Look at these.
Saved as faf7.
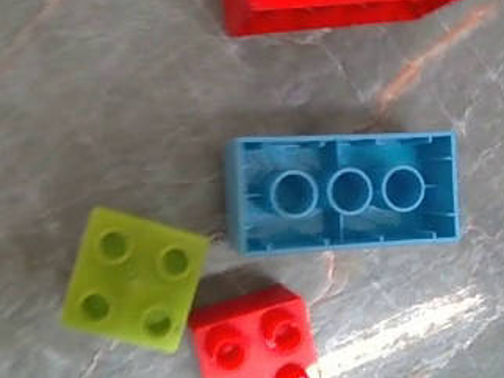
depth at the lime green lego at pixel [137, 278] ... 0.160 metres
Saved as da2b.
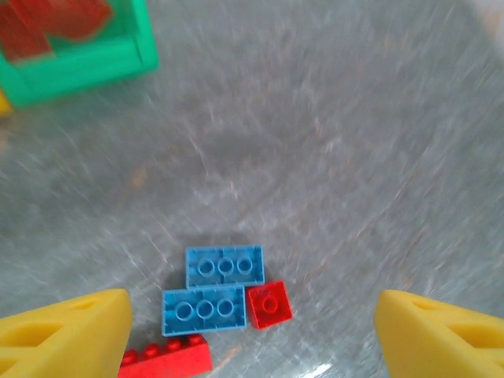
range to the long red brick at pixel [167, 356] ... 0.216 metres
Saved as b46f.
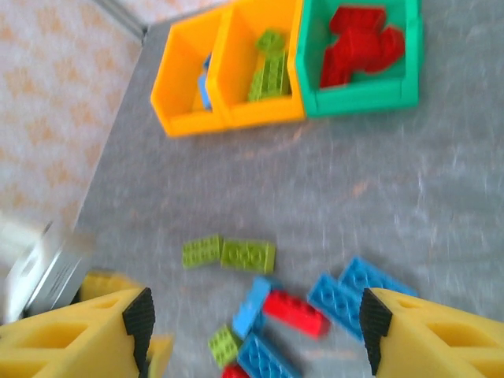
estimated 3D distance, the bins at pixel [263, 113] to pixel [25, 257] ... 0.293 metres
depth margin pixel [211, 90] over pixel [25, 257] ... 0.216 metres
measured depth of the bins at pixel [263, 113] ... 0.397 metres
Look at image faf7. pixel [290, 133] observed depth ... 0.188 metres
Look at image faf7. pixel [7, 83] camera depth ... 0.170 metres
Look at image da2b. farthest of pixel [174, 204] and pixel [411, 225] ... Pixel [411, 225]
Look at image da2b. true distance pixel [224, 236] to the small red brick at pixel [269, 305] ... 0.072 metres
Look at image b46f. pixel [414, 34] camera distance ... 0.280 metres
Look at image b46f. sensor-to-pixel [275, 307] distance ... 0.317 metres
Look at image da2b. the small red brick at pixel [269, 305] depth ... 0.255 metres
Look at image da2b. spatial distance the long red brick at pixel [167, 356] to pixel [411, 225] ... 0.277 metres
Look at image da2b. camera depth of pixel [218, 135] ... 0.307 metres
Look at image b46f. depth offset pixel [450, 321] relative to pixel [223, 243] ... -0.344 metres
